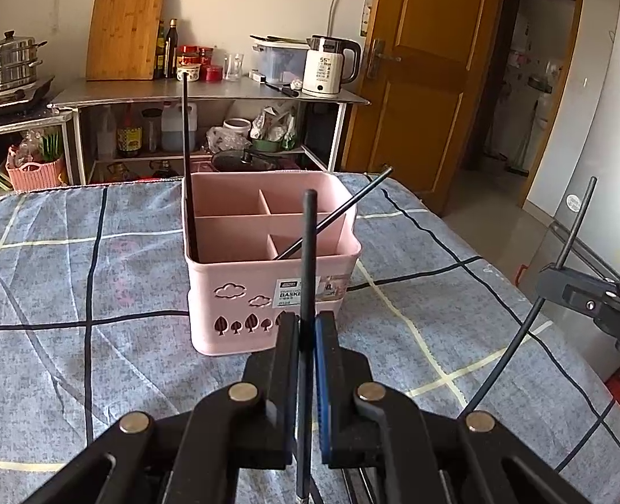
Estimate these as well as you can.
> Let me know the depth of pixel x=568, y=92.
1.97 m
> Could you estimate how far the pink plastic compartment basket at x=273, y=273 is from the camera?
0.28 m
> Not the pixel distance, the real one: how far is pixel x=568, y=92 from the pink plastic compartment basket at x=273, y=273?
2.91 m
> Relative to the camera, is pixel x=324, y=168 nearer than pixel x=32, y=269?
nope
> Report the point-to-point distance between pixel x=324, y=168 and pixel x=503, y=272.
1.19 m
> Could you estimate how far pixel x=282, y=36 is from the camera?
1.42 m
